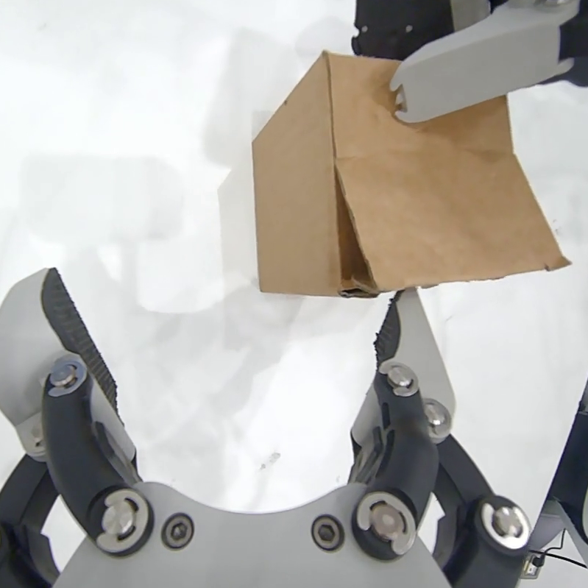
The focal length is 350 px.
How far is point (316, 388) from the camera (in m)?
0.20
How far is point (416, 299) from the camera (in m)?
0.11
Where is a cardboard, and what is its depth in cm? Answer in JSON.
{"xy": [367, 203], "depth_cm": 11.1}
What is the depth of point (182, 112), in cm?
17.6
